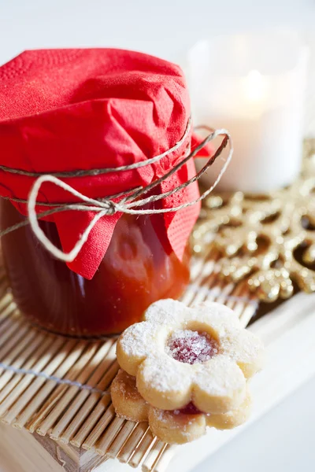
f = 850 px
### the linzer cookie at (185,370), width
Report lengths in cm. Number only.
4.8

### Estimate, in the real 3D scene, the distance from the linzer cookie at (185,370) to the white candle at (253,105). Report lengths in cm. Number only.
16.2

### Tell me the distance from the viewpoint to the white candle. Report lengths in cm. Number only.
41.0

